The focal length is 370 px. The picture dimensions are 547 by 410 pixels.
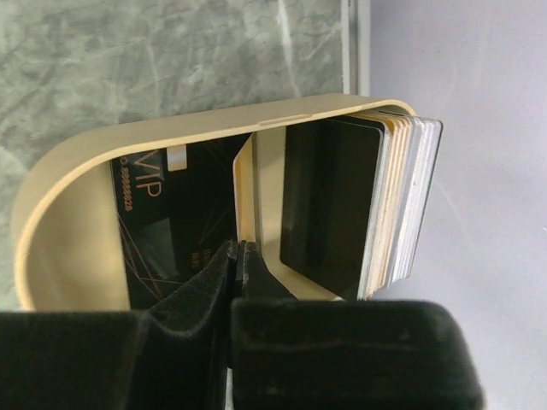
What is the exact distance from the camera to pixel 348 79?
213 millimetres

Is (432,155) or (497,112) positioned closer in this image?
(432,155)

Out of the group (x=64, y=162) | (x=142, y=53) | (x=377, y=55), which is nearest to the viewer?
(x=64, y=162)

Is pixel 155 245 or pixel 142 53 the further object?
pixel 155 245

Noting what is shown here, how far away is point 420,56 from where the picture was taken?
23.5cm

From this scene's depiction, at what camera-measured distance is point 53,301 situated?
13.3 cm

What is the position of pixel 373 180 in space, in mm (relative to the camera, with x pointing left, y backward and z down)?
(-38, -146, -9)

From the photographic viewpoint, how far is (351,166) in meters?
0.153

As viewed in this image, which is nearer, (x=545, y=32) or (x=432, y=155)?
(x=432, y=155)

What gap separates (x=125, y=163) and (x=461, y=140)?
201 mm

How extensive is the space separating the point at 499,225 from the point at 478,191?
24 millimetres

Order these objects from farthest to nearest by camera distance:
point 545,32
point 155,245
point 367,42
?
1. point 367,42
2. point 545,32
3. point 155,245

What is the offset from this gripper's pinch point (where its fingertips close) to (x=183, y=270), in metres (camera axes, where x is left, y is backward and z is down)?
(0.029, -0.022, 0.012)

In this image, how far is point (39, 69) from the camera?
4.71 inches

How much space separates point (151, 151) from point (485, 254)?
0.227m

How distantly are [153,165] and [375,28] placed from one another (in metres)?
0.186

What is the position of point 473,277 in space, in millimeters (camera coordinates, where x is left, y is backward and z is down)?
(-142, -269, 51)

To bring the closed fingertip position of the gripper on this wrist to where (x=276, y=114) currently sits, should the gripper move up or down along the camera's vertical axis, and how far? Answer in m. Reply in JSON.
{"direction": "up", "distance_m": 0.054}

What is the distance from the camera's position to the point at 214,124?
0.137 metres

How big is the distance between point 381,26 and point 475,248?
0.531 feet

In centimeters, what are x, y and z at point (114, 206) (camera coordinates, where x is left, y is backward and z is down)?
(6.4, -14.6, 0.1)

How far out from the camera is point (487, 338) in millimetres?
281

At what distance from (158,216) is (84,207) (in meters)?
0.029

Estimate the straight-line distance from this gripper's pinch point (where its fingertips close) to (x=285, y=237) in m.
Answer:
0.053

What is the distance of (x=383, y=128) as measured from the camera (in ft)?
0.457

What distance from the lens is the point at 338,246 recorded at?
6.64 inches

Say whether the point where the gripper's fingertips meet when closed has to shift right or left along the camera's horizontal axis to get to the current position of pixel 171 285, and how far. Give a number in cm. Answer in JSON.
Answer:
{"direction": "left", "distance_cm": 3.4}
